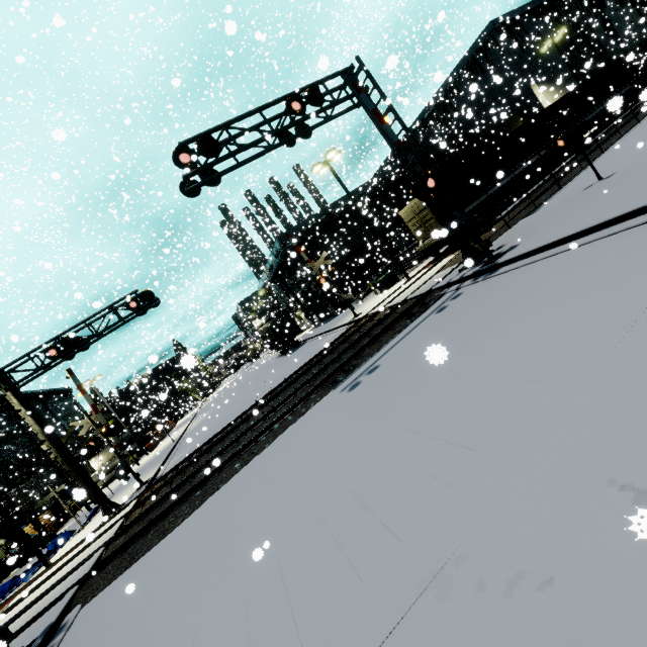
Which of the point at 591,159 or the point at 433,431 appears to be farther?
the point at 591,159

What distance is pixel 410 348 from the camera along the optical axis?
949 cm

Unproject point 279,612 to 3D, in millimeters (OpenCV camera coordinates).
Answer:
(-521, 3422, 3836)

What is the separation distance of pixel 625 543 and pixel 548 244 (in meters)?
8.61

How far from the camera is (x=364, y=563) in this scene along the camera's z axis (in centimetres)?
365

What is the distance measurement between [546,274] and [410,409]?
4.92m

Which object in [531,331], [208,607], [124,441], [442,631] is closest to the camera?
[442,631]

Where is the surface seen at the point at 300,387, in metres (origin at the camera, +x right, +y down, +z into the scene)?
(-0.96, 2.72, 13.69)

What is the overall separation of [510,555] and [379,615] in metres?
1.33

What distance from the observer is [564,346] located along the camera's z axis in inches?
189

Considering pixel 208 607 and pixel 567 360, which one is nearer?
pixel 567 360

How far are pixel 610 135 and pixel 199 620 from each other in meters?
28.5

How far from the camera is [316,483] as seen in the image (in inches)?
235

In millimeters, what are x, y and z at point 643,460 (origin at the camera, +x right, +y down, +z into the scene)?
(2687, 1150, 2717)

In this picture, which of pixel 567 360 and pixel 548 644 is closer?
pixel 548 644

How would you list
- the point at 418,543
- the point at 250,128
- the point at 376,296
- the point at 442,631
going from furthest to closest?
the point at 376,296
the point at 250,128
the point at 418,543
the point at 442,631

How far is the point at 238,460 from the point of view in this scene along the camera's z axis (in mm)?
10445

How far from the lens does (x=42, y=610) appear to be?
28.9 feet

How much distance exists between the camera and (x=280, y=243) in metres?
34.8

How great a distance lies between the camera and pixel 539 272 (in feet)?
26.9

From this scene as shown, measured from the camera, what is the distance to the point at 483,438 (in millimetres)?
4195

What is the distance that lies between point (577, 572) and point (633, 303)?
4.06 metres

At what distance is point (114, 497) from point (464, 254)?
25352 mm
